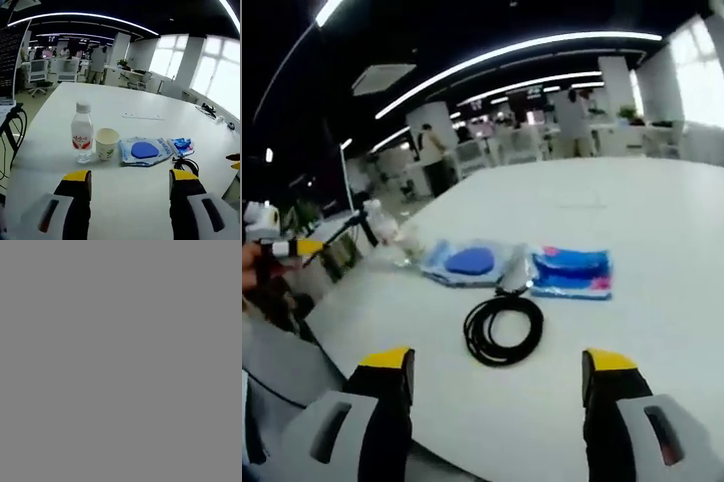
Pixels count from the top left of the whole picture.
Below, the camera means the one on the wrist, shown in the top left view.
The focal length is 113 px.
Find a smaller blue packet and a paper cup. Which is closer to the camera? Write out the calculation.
Smaller blue packet: at (181, 146), depth ≈ 45.7 cm
Paper cup: at (107, 143), depth ≈ 28.6 cm
Comparison: 28.6 < 45.7
Closer: paper cup
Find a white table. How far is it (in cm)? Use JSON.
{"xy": [132, 109], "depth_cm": 70.2}
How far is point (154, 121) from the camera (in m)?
0.64
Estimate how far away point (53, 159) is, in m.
0.26
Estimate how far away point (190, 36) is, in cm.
239.8
